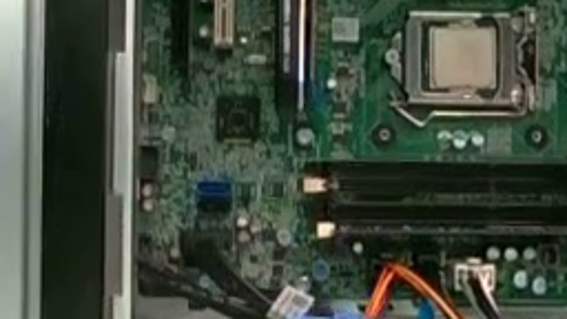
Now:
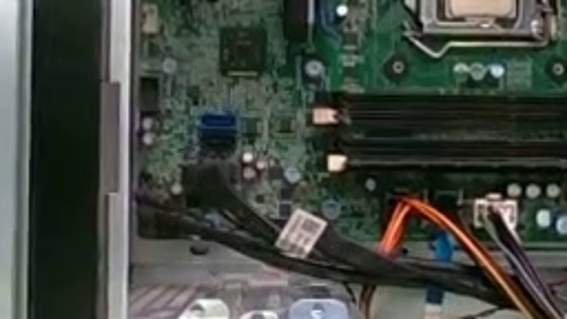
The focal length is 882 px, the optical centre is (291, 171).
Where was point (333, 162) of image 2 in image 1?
[322, 229]
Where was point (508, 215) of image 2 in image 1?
[486, 279]
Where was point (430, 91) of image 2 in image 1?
[415, 158]
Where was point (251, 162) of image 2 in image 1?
[245, 226]
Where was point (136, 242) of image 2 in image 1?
[137, 298]
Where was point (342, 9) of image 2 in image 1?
[331, 81]
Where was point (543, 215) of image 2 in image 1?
[520, 276]
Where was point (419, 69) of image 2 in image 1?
[405, 137]
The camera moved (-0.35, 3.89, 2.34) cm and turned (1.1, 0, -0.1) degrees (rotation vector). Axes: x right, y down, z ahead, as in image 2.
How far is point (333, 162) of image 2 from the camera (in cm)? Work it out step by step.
Match in image 1: (322, 229)
Lens distortion: small
Corrected for the turn = (322, 229) rotated by (-1.1, 0, 0.1) degrees = (322, 246)
Disparity in y = 246 - 162 = 84 px
Pixels from centre = 246 - 171 = 75 px
Depth = (focal length * move down - pixels from centre * move ahead) / disparity = (882 * 3.89 - 75 * 2.34) / 84 = (3430.98 - 175.5) / 84 = 3255.48 / 84 = 38.8 cm
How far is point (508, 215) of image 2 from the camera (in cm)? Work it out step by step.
Match in image 1: (486, 279)
Lens distortion: small
Corrected for the turn = (486, 279) rotated by (-1.1, 0, 0.1) degrees = (486, 297)
Disparity in y = 297 - 215 = 82 px
Pixels from centre = 297 - 171 = 126 px
Depth = (focal length * move down - pixels from centre * move ahead) / disparity = (882 * 3.89 - 126 * 2.34) / 82 = (3430.98 - 294.84) / 82 = 3136.14 / 82 = 38.2 cm
